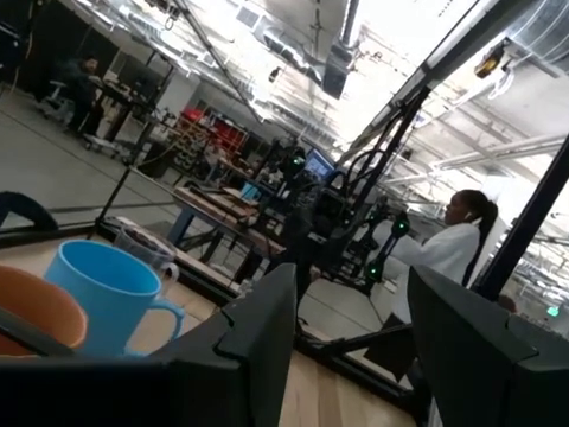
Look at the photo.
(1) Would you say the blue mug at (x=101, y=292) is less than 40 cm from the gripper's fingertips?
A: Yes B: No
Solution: A: Yes
